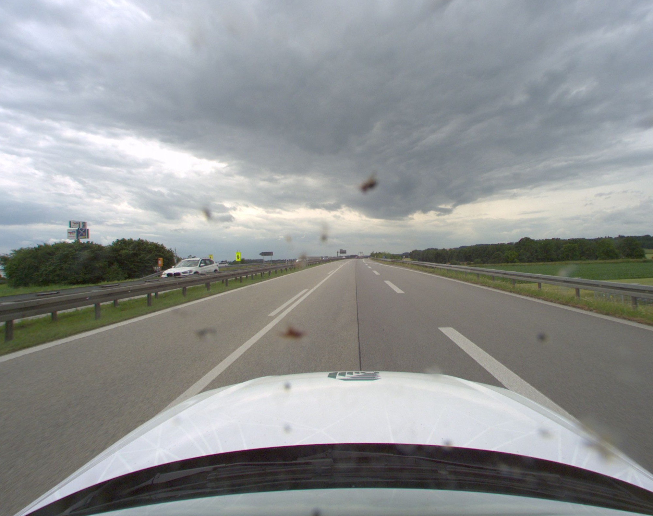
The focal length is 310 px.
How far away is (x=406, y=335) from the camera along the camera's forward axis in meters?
5.85

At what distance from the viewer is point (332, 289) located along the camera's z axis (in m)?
14.1

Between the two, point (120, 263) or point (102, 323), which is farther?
point (120, 263)

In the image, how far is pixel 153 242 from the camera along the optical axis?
49521 millimetres

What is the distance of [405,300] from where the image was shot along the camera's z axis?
10.2m

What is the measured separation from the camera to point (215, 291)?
13.7m

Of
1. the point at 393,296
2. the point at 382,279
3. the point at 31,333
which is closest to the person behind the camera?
the point at 31,333

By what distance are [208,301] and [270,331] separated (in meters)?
5.49

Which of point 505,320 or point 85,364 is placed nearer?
point 85,364

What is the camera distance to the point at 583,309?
771 cm

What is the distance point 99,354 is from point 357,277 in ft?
53.6

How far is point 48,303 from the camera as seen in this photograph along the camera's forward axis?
6.77 m

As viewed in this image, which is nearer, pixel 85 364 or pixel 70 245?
pixel 85 364

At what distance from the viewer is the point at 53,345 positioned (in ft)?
19.6

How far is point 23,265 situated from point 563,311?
5158 cm

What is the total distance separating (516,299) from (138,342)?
1015 cm

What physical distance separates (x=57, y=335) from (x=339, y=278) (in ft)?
49.9

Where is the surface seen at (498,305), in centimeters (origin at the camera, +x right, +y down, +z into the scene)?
(502, 135, 879)

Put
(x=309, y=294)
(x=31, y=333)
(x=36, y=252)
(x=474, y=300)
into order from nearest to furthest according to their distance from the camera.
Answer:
(x=31, y=333) < (x=474, y=300) < (x=309, y=294) < (x=36, y=252)

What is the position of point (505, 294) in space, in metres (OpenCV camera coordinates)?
(6.56, 1.31, 11.03)

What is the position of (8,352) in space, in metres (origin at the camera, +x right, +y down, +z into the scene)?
(-5.11, 1.51, 5.54)

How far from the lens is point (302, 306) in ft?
31.4

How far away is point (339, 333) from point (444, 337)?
6.41 ft
